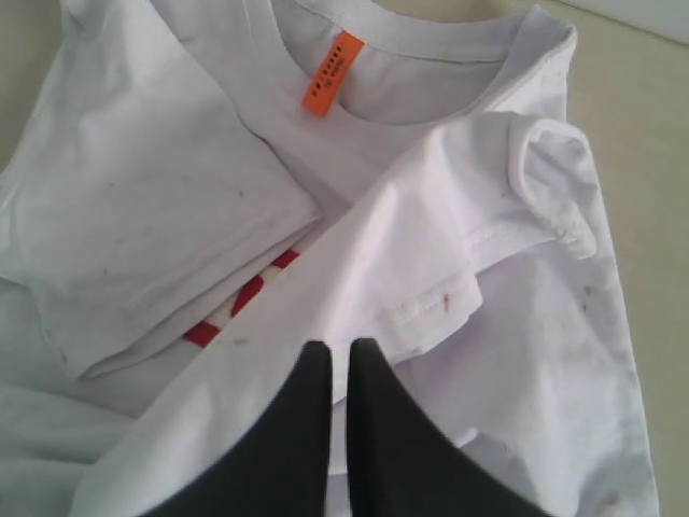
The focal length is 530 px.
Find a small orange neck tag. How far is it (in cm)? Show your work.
Pixel: (321, 94)
Endpoints: (319, 66), (343, 79)
Span in pixels = sqrt((343 - 319)^2 + (79 - 66)^2) = 27 px
Physical span: about 1.5 cm
Distance from the camera = focal length * physical span / span in pixels = 530 * 1.5 / 27 = 29.4 cm
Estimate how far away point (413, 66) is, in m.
0.301
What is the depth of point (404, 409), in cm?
8.7
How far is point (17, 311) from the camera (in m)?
0.316
